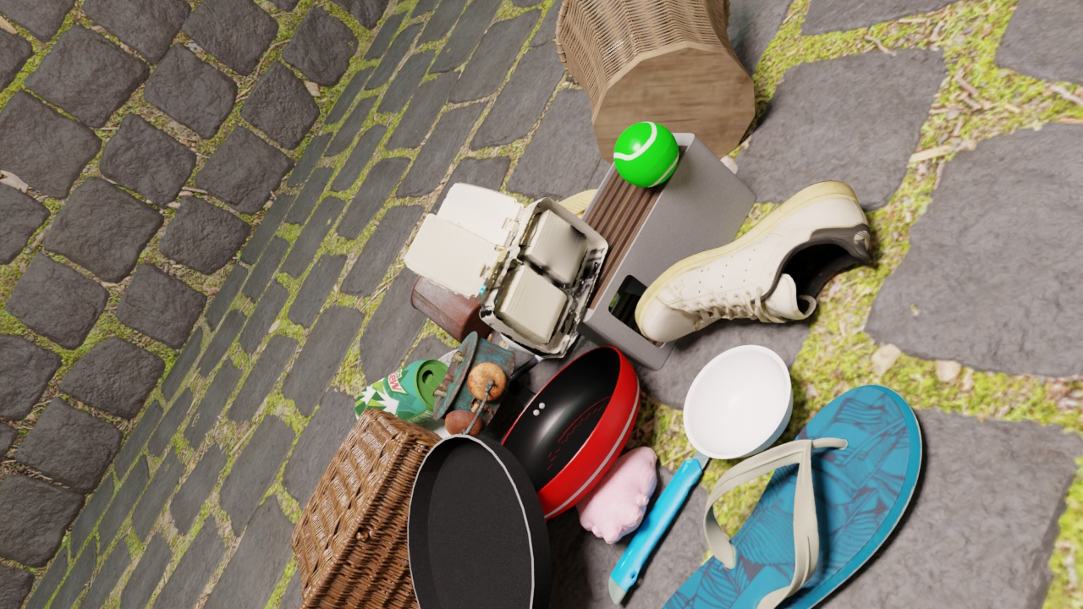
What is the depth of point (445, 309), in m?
1.088
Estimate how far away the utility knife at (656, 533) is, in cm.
72.8
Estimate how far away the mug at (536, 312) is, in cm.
97.4
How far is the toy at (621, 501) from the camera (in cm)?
75.3
